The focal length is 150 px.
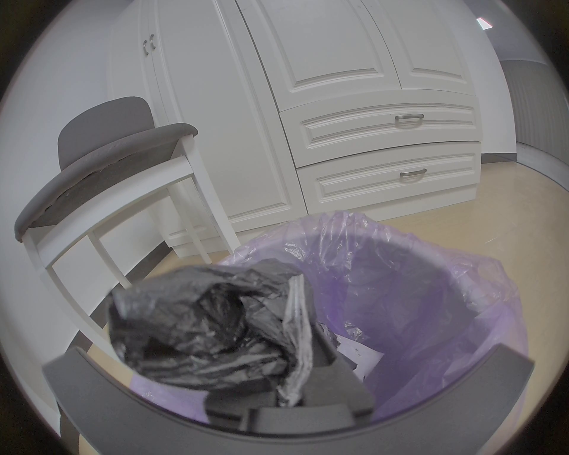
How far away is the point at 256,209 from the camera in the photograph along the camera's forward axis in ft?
1.879

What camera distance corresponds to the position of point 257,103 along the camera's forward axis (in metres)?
0.387

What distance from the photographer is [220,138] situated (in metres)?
0.453

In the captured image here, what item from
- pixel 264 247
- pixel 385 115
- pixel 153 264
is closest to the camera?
pixel 264 247

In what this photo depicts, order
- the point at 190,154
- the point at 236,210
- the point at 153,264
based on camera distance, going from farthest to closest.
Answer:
the point at 153,264, the point at 236,210, the point at 190,154

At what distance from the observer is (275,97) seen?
375mm

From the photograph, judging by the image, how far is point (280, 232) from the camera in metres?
0.161

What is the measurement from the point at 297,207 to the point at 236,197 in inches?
9.23

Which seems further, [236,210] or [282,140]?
[236,210]

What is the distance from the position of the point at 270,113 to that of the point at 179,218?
0.607 meters

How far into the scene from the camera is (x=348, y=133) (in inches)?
15.63

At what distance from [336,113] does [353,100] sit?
67mm

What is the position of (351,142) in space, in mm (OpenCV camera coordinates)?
(205, -258, 407)

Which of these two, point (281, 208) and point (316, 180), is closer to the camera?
point (316, 180)

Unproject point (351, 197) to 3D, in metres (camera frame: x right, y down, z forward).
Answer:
(0.231, -0.104, 0.500)

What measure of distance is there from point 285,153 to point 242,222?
0.313m

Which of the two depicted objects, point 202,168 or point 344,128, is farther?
point 344,128

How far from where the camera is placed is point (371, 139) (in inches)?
15.40

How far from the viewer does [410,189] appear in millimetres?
446

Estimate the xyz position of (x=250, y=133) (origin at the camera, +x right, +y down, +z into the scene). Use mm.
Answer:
(-107, -300, 438)

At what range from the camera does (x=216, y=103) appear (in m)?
0.393

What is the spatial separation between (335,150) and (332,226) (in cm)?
39.2

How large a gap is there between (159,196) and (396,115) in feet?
2.936
